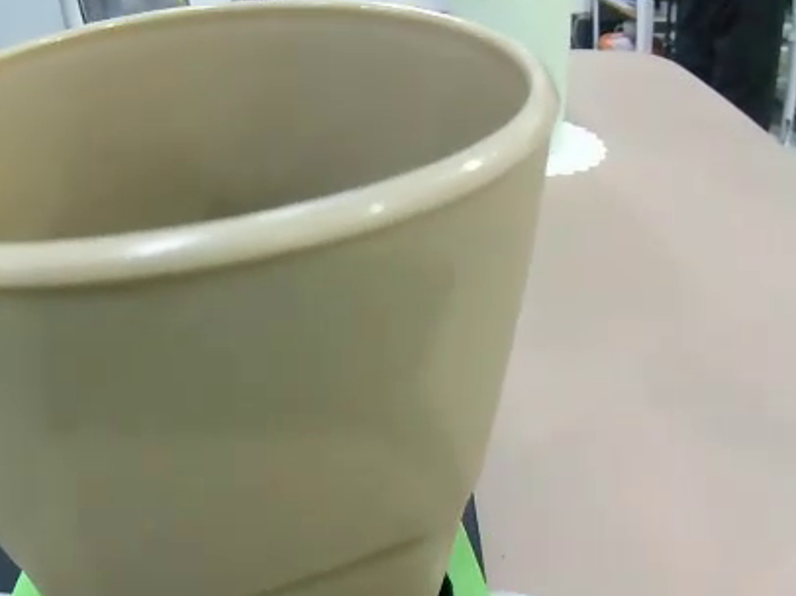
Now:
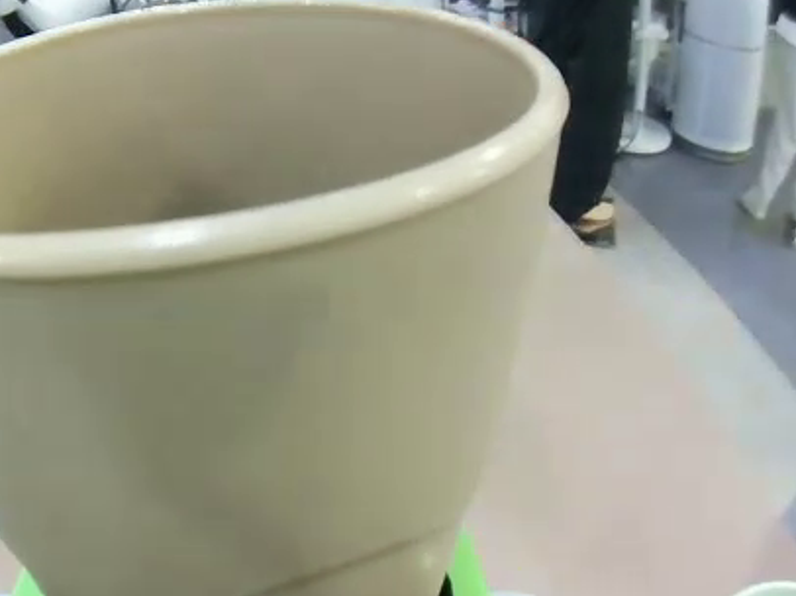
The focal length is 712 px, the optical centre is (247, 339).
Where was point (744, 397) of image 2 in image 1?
out of view
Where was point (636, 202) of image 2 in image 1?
hidden
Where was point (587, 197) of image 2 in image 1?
hidden
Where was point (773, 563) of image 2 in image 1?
out of view
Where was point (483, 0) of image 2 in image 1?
out of view
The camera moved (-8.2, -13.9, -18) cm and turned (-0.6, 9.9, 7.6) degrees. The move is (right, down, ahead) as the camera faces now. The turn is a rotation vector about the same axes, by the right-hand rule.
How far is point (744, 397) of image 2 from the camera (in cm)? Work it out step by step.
Same point in image 1: out of view, so can't triangulate
Depth: about 153.5 cm
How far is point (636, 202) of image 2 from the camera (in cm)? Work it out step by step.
Same point in image 1: hidden, so can't triangulate
Depth: about 225.9 cm
